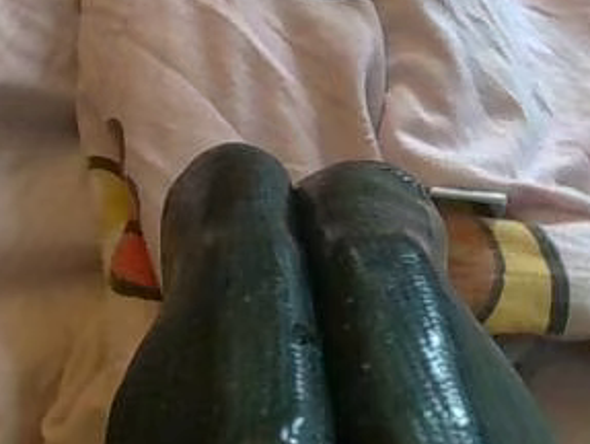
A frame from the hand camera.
The estimated depth of pixel (397, 13) from the camera is 25 cm.
The depth at pixel (1, 29) is 26 cm.
Measured point to point, pixel (101, 307) and pixel (566, 268) are 13 cm apart.
A straight line from pixel (397, 13) to pixel (578, 114) would be 8 cm long.
Seen from the camera, pixel (42, 220) lies at a depth of 26 cm.
From the viewpoint of this photo, pixel (566, 268) is 22 cm away.
